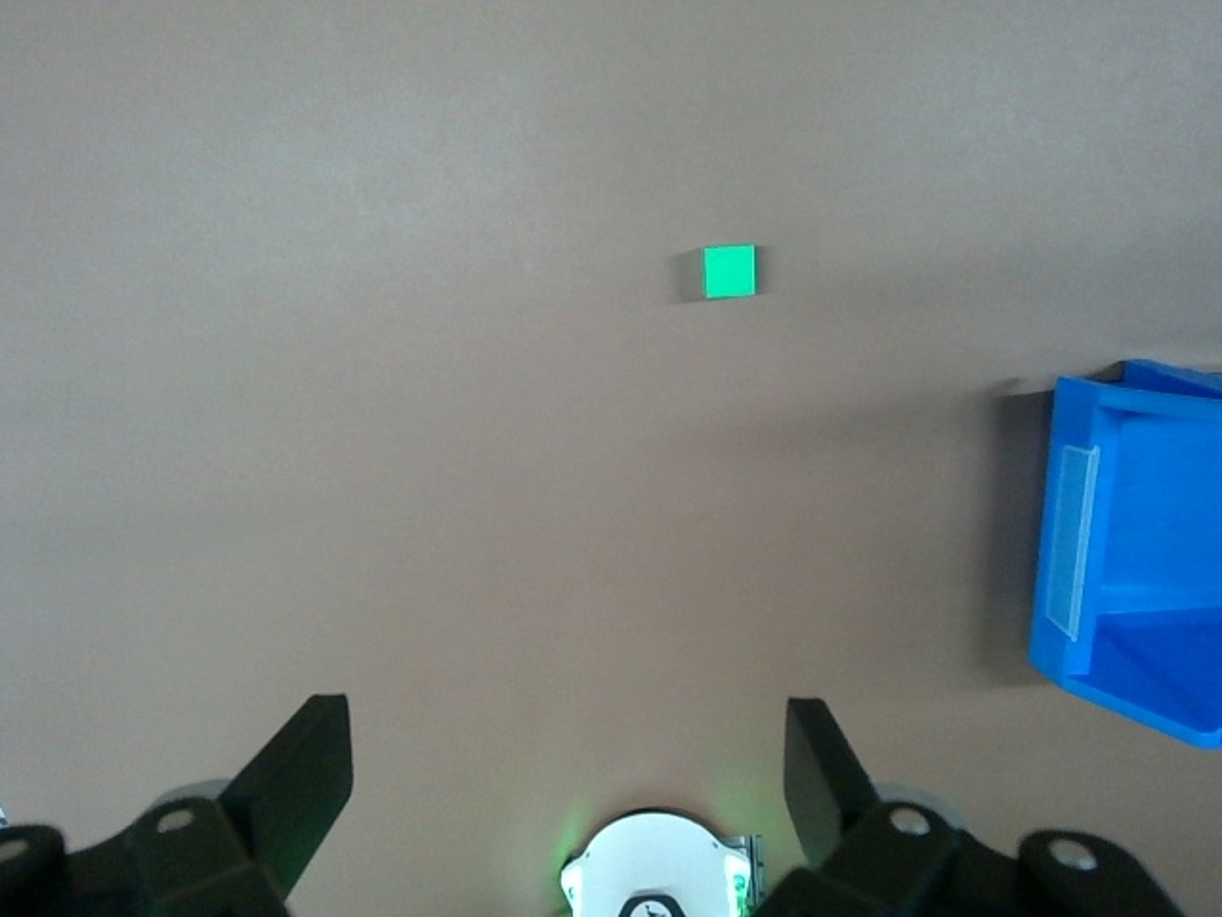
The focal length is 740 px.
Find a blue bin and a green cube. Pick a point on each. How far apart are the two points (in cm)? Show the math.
Blue bin: at (1127, 629), depth ≈ 60.3 cm
Green cube: at (728, 262), depth ≈ 52.2 cm
Gap in the image plane ≈ 44.0 cm
Depth gap = 60.3 - 52.2 = 8.1 cm
Total distance = sqrt(gap in the image plane^2 + depth gap^2) = sqrt(44.0^2 + 8.1^2) = 44.7 cm
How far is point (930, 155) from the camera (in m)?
0.507
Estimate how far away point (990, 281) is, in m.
0.528
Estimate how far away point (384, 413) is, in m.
0.576
